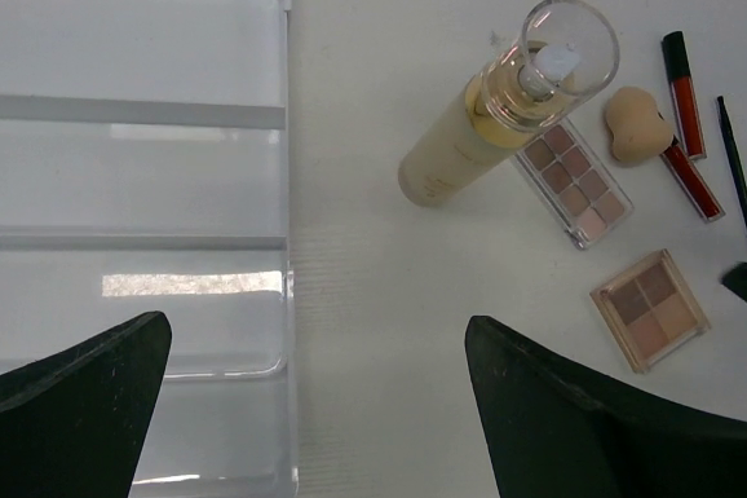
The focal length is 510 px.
Horizontally in the image, is the white tray at pixel (x=106, y=83) on the left or the right of the square palette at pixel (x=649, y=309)? Answer: left
Does the white tray at pixel (x=106, y=83) need to move down or up in the image so that it reaches the square palette? Answer: down
